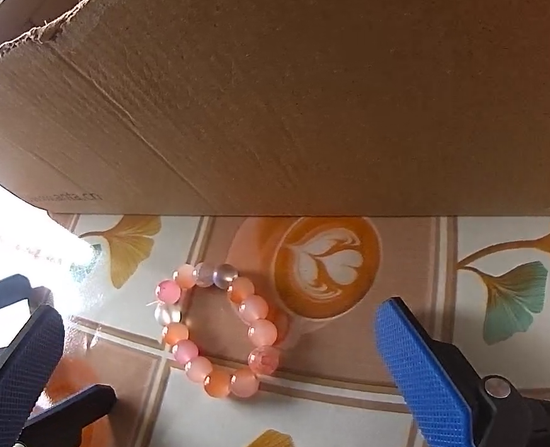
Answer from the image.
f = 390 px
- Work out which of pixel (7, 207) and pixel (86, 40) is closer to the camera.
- Pixel (86, 40).
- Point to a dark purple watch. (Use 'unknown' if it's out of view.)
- unknown
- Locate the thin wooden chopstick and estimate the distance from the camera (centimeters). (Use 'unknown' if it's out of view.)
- unknown
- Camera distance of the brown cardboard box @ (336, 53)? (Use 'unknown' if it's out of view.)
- Around 7.4 cm.
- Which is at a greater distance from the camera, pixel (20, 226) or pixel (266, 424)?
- Pixel (20, 226).
